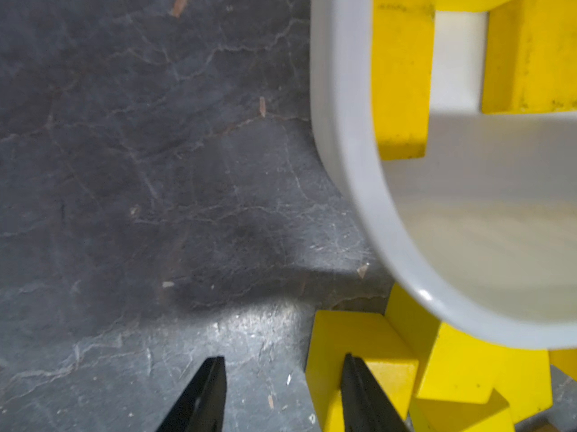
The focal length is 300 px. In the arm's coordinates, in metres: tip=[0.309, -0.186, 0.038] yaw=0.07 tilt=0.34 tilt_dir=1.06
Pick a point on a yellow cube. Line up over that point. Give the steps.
Yellow cube: pixel (353, 345)
Spot straight below the gripper: (267, 328)
Gap right in the image ≈ 0.027 m
Gap up in the image ≈ 0.003 m
Image right, in the arm's axes = (cos(yaw), sin(yaw)) = (cos(0.07), sin(0.07)) = (0.998, 0.070)
Image up, in the arm's axes = (-sin(yaw), cos(yaw)) = (-0.070, 0.998)
Move = gap right × image right + gap up × image up = 0.027 × (0.998, 0.070) + 0.003 × (-0.070, 0.998) = (0.027, 0.005) m
New position = tip + move = (0.309, -0.186) + (0.027, 0.005) = (0.336, -0.181) m
Distance to move = √(0.027² + 0.005²) = 0.027 m
Lined up already (within 0.02 m)? 0.027 ≥ 0.02, so no
